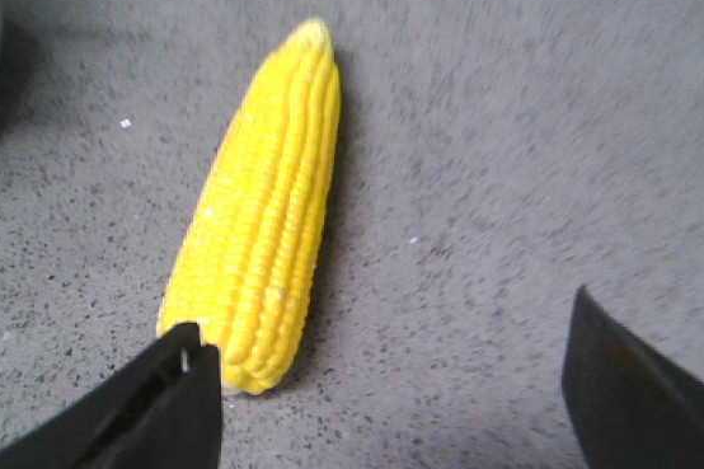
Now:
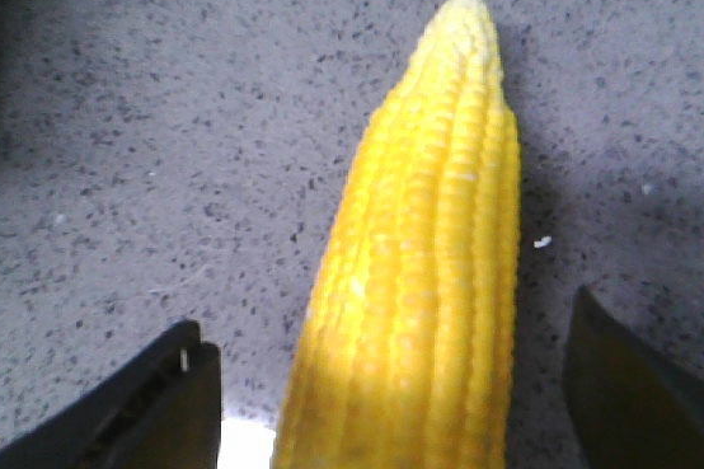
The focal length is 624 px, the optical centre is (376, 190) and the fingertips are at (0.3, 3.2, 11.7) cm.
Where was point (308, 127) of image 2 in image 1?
[226, 98]
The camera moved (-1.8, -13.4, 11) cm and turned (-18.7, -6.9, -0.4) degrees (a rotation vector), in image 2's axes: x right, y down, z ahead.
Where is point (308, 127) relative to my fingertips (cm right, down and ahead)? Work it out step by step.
Match in image 1: (226, 98)
Lens distortion: small
With the camera's turn undone = (226, 98) rotated by (18.7, 6.9, 0.4) degrees = (294, -125)
Parallax in y = -125 - 127 = -252 px
Pixels from centre = -125 - 190 = -315 px
Depth = (focal length * move down - pixels from centre * move ahead) / parallax = (624 * (-13.4) - (-315) * 11) / (-252) = (-8361.6 - (-3465)) / (-252) = -4896.6 / (-252) = 19.4 cm
Right of the camera = (x - centre x) * depth / focal length = (308 - 376) * 19.4 / 624 = -2.1 cm
Down from the camera = (y - centre y) * depth / focal length = (127 - 190) * 19.4 / 624 = -2.0 cm
From the fingertips = (right, down, depth) - fingertips = (-2.1, -2.0, 19.4) - (0.3, 3.2, 11.7) = (-2.4, -5.2, 7.7) cm
Would closing now pinch that exact spot? no
